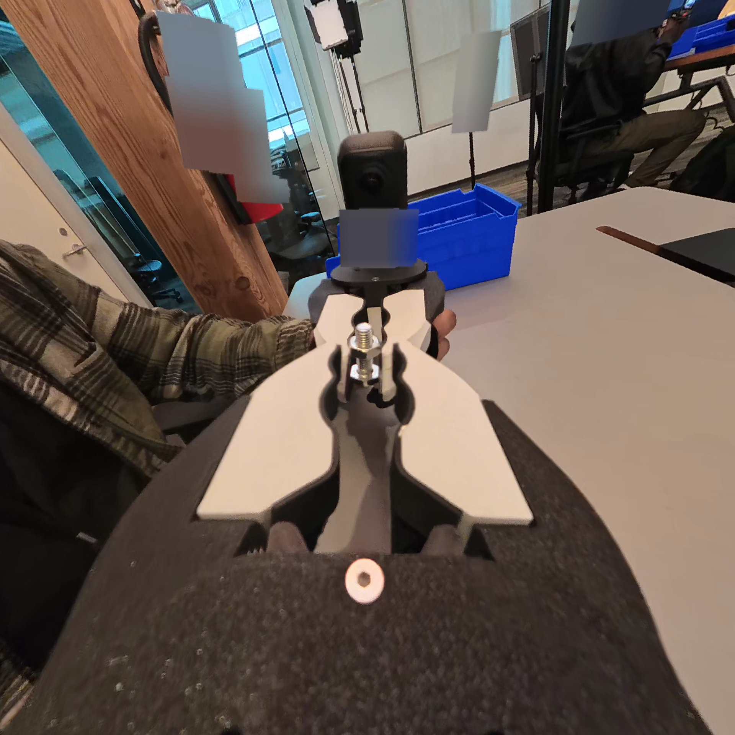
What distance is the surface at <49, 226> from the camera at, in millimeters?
About 1659 mm.
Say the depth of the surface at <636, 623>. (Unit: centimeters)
About 4.8 cm.
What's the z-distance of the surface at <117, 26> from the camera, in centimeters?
About 50.8 cm.
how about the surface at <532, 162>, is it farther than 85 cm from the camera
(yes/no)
Yes.
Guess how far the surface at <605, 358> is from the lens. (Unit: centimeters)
About 30.5 cm.
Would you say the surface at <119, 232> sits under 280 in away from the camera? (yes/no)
Yes.
